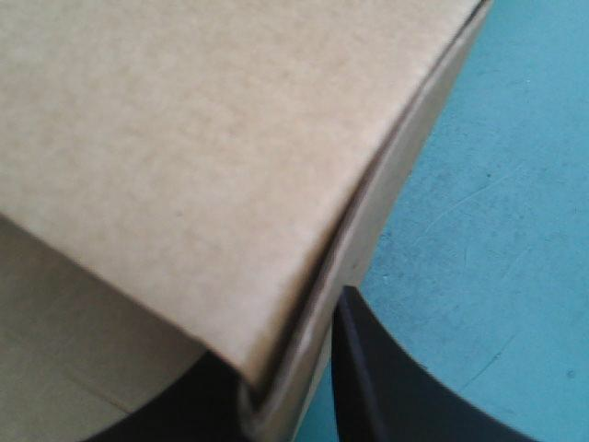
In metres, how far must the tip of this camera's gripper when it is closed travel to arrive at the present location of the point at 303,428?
0.131

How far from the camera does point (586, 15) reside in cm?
33.1

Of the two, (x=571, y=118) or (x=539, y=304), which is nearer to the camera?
(x=539, y=304)

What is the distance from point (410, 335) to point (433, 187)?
0.090 metres

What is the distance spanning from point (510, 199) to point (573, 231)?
0.038 m

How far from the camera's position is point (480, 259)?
26.0 centimetres

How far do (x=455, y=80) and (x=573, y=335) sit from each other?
170mm

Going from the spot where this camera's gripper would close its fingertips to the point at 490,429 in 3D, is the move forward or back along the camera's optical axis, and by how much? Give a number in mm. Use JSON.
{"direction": "back", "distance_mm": 61}

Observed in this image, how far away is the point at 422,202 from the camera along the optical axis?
10.77 inches

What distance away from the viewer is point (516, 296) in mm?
251

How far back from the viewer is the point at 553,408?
0.751 ft

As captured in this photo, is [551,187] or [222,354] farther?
[551,187]

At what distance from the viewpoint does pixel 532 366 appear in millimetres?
237

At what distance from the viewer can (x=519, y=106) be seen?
0.300 meters

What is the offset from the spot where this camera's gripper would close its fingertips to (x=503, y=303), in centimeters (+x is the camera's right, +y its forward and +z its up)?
(11.3, 12.7, -2.4)

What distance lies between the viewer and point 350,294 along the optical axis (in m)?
0.112

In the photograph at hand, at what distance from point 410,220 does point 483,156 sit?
0.215 ft

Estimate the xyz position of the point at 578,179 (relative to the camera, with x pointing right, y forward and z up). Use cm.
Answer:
(17.3, 27.9, 1.2)

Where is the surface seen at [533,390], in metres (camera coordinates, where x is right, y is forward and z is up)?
(0.121, 0.232, -0.097)

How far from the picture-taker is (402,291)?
0.253m

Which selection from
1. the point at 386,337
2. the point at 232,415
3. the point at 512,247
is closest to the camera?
the point at 232,415

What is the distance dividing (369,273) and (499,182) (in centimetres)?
9.9

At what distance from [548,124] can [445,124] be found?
0.065 metres

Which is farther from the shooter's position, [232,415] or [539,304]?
[539,304]

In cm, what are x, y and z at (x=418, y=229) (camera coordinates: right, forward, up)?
(7.3, 26.7, -1.8)

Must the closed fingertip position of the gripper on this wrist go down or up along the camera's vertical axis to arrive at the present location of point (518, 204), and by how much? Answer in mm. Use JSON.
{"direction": "up", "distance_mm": 29}

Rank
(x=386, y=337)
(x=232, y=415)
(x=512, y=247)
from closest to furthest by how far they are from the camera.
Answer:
(x=232, y=415)
(x=386, y=337)
(x=512, y=247)
